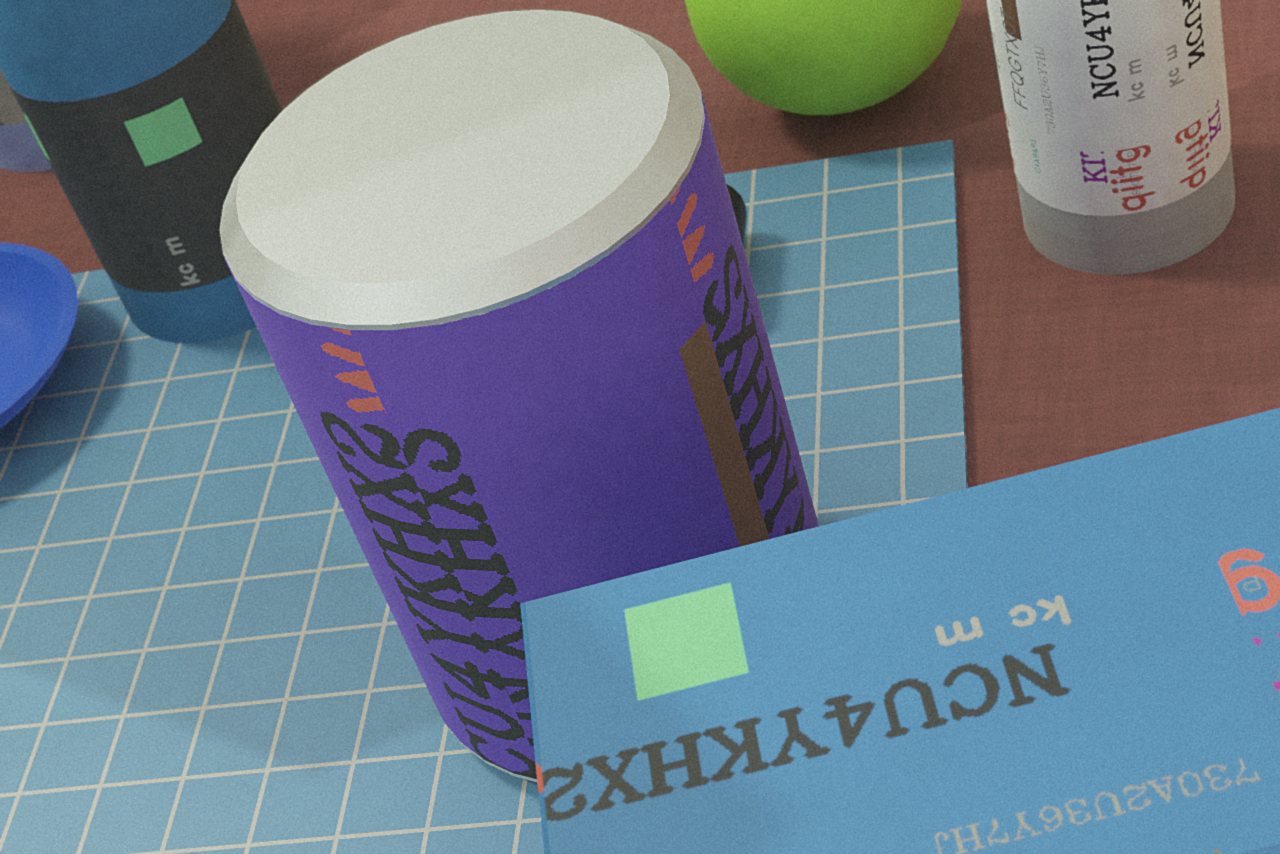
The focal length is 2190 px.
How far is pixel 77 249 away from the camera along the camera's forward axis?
53.6cm

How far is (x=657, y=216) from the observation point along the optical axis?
0.302 m

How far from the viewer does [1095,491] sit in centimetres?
25.8

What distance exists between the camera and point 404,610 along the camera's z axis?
1.151 feet

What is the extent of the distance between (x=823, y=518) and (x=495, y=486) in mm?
101

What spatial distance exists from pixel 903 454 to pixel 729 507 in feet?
0.265

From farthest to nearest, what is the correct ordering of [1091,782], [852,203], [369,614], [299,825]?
1. [852,203]
2. [369,614]
3. [299,825]
4. [1091,782]

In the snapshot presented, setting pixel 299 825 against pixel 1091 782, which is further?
pixel 299 825

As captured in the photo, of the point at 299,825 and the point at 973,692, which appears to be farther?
the point at 299,825

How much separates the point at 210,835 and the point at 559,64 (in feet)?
0.492

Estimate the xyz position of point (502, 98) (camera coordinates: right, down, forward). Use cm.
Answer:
(-2.0, -4.9, 32.4)

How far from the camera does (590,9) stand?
560mm

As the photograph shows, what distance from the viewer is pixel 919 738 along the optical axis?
0.237 metres

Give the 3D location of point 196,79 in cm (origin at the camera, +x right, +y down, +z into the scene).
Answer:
(-9.2, -7.2, 45.2)

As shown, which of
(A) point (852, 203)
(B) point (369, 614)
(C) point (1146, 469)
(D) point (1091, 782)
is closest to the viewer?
(D) point (1091, 782)

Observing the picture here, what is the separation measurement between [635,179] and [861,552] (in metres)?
0.070

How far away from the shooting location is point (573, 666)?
25.8cm

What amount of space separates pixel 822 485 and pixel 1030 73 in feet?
0.285

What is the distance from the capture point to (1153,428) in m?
0.400

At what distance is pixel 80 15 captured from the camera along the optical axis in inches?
17.21

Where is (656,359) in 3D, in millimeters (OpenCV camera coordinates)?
(2, -10, 312)

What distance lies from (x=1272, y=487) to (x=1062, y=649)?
33 millimetres

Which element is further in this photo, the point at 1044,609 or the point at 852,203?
the point at 852,203
